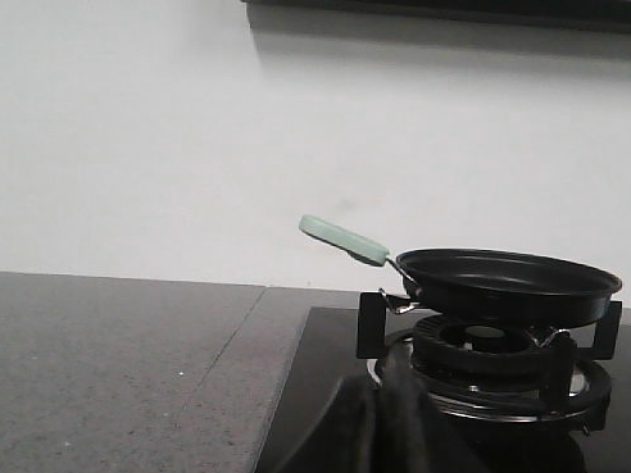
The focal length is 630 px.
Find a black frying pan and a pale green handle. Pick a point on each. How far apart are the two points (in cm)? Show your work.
Black frying pan: at (527, 281), depth ≈ 52.9 cm
Pale green handle: at (367, 250), depth ≈ 42.5 cm
Gap in the image plane ≈ 13.3 cm
Depth gap = 52.9 - 42.5 = 10.4 cm
Total distance = √(gap in the image plane² + depth gap²) = √(13.3² + 10.4²) = 16.9 cm
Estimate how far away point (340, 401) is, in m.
0.103
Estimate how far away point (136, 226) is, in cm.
72.1
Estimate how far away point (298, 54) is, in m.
0.680
